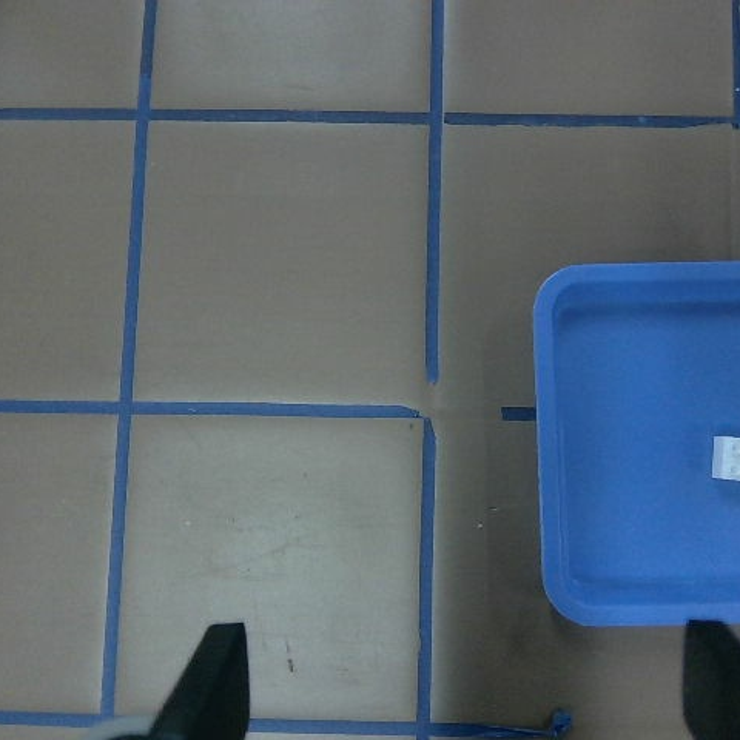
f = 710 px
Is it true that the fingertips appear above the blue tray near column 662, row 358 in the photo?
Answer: No.
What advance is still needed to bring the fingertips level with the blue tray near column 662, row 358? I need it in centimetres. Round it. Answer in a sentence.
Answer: The approach depth from the fingertips to the blue tray near column 662, row 358 is about 40cm.
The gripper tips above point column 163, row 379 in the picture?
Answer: No.
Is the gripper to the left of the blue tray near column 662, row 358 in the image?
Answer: Yes
